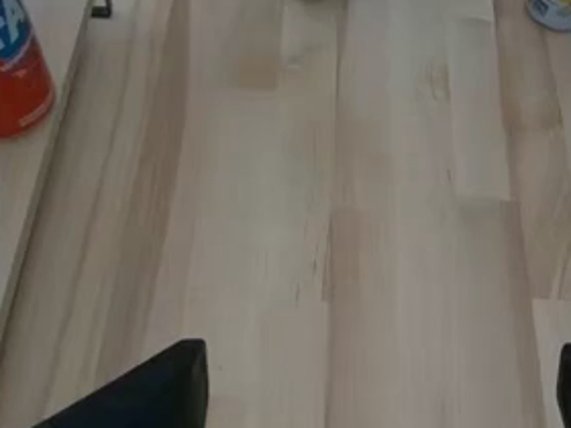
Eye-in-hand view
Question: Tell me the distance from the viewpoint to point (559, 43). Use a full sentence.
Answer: The image puts point (559, 43) at a depth of 575 mm.

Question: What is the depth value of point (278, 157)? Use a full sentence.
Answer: Point (278, 157) sits 494 mm from the camera.

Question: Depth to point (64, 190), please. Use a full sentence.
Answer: The distance from the camera to point (64, 190) is 469 mm.

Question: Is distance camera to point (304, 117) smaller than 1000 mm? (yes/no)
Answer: yes

